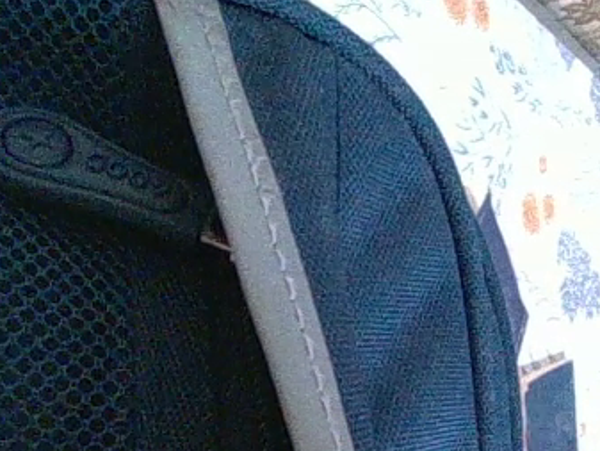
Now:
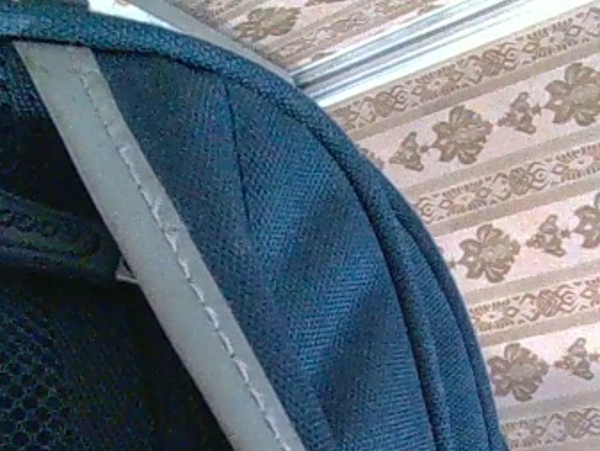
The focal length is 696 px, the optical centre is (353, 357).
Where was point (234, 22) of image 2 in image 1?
[564, 1]
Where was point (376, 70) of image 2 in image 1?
out of view
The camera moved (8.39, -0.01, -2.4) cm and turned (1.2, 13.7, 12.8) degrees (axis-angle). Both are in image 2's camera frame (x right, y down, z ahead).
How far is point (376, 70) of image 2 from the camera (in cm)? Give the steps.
In image 1: out of view, so can't triangulate
Depth by eye ≈ 81.9 cm
